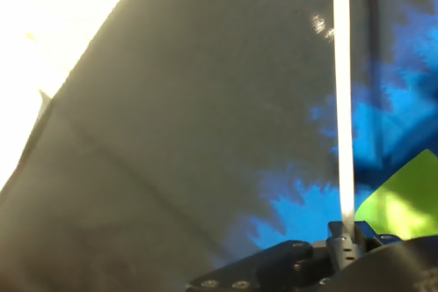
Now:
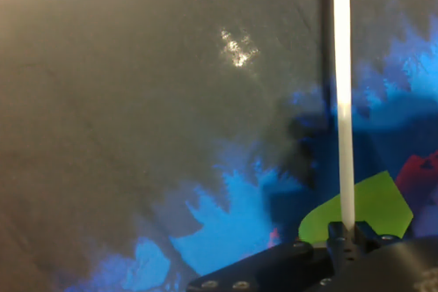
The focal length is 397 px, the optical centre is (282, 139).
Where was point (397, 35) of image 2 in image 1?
[399, 19]
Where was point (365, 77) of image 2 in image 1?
[378, 70]
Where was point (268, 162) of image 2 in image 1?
[307, 174]
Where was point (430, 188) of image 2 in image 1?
out of view
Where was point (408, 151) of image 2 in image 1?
out of view
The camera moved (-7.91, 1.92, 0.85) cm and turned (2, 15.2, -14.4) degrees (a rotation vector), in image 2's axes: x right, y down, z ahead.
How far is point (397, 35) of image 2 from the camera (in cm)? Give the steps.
Same point in image 1: (399, 19)
Lens distortion: small
With the camera's turn undone = (399, 19) rotated by (-2, -15.2, 14.4) degrees = (314, 57)
Parallax in x = 314 - 397 = -83 px
Pixels from centre = 314 - 282 = 32 px
Depth = (focal length * move right - pixels from centre * move ahead) / parallax = (397 * (-7.91) - 32 * 0.85) / (-83) = (-3140.27 - 27.2) / (-83) = -3167.47 / (-83) = 38.2 cm
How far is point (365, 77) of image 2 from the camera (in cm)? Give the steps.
Same point in image 1: (378, 70)
Lens distortion: small
With the camera's turn undone = (378, 70) rotated by (-2, -15.2, 14.4) degrees = (284, 98)
Parallax in x = 284 - 365 = -81 px
Pixels from centre = 284 - 282 = 2 px
Depth = (focal length * move right - pixels from centre * move ahead) / parallax = (397 * (-7.91) - 2 * 0.85) / (-81) = (-3140.27 - 1.7) / (-81) = -3141.97 / (-81) = 38.8 cm
